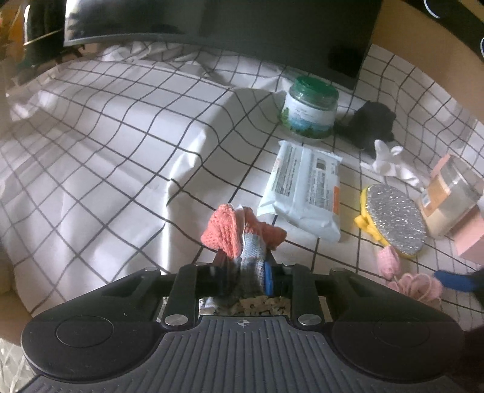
Question: Planning a pinch grasp on the wipes pack: how wide is it?
Answer: 8.0 cm

Question: Can you tell how far the wipes pack is from the camera?
Answer: 23.1 cm

Question: Estimate, in the real 3D scene, the distance from the green-lidded jar at column 311, row 105 to the wipes pack at column 302, row 190.
Answer: 12.1 cm

